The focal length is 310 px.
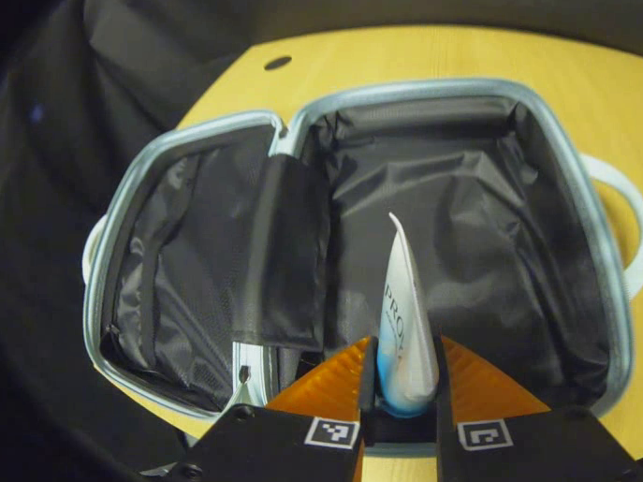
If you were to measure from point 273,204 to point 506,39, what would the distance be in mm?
537

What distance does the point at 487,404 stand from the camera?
0.073 metres

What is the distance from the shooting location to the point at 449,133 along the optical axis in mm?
259

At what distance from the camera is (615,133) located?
0.215m

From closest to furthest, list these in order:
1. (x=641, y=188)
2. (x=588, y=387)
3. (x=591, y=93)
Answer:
(x=588, y=387) → (x=641, y=188) → (x=591, y=93)

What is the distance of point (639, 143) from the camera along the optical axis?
0.195 m

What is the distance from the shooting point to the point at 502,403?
0.071 m

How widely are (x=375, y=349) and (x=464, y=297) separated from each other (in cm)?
11.4

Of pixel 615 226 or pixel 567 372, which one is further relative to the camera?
pixel 615 226

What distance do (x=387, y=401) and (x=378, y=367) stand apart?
18mm

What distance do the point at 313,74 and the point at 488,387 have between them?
1.682 ft

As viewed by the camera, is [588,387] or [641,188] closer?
[588,387]

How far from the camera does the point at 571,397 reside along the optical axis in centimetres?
13.0

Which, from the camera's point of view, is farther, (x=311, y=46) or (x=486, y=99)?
(x=311, y=46)

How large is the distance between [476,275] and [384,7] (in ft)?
1.891

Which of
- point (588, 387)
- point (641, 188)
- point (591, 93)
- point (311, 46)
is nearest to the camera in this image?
point (588, 387)

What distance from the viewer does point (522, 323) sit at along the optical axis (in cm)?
17.7

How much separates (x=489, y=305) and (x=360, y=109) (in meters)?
0.233

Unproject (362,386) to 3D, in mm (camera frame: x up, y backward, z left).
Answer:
(-61, -99, -11)

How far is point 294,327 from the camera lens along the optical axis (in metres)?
0.188

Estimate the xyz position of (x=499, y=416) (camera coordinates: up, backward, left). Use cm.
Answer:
(-6.3, -6.4, -4.7)

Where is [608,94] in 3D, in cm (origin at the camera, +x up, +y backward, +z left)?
(25.1, -23.5, -40.7)

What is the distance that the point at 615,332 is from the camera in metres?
0.102
